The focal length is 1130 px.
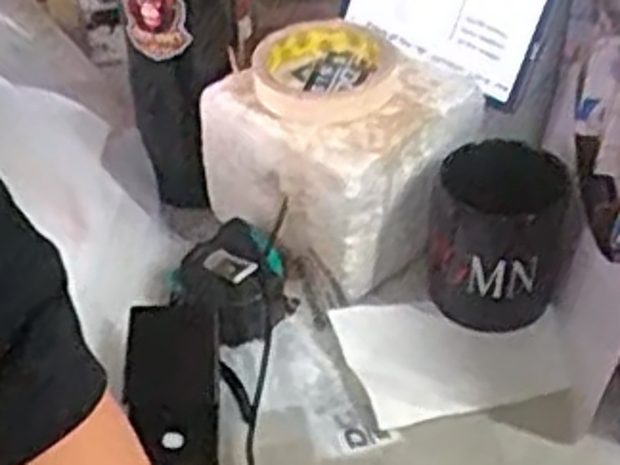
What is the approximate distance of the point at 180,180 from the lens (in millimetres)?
816

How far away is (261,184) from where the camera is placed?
0.759 m

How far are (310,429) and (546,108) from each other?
0.981ft

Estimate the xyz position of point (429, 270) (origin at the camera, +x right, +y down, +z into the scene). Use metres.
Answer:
(0.078, 0.025, 0.738)

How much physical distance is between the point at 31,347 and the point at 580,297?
0.419m

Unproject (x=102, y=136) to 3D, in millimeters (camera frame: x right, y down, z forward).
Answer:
(-144, -66, 783)

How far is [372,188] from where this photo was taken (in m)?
0.704

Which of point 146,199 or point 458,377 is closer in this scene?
point 458,377

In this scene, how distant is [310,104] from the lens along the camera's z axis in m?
0.722

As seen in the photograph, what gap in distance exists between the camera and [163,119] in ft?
2.642

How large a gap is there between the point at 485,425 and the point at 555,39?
288mm

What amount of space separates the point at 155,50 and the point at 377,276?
21.0 cm

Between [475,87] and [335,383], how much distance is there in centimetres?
22.3

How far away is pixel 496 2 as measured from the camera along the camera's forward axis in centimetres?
74.3

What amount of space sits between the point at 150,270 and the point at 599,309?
0.301 meters

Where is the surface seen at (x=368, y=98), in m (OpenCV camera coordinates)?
(0.038, -0.087, 0.738)

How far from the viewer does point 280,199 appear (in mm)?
750

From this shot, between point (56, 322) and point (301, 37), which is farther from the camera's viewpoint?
point (301, 37)

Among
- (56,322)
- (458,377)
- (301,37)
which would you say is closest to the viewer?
(56,322)

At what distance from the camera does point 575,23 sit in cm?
77.6

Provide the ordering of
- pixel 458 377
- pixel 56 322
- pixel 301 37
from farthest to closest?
pixel 301 37 > pixel 458 377 > pixel 56 322

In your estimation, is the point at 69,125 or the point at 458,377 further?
the point at 69,125

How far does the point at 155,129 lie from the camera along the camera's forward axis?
814mm
